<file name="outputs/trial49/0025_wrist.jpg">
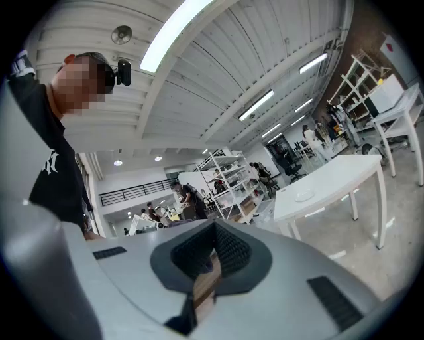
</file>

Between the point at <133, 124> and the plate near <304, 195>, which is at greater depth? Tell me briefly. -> The point at <133, 124>, it's more distant.
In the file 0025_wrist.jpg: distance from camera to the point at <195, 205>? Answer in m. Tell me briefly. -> Maybe 3.2 m.
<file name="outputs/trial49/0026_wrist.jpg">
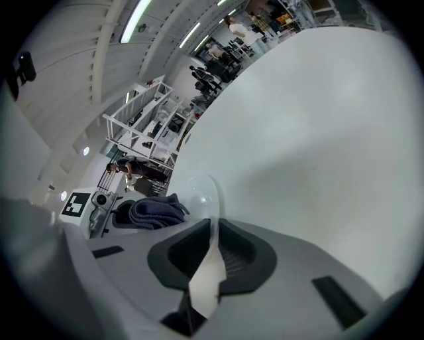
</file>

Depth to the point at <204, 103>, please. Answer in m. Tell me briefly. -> Maybe 2.9 m.
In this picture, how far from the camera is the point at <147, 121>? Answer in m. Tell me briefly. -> Close to 2.0 m.
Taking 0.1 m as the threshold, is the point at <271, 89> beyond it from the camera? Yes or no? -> yes
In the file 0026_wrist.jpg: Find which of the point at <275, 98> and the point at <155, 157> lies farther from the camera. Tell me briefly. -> The point at <155, 157> sits farther back.
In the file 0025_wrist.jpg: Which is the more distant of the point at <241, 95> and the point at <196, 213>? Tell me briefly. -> It would be the point at <196, 213>.
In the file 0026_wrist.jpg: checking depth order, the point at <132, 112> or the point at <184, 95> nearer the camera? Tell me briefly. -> The closer one is the point at <132, 112>.
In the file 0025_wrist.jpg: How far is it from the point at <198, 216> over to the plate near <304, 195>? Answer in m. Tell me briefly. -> 3.2 m
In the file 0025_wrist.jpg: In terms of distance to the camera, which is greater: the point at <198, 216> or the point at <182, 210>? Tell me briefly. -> My answer is the point at <198, 216>.
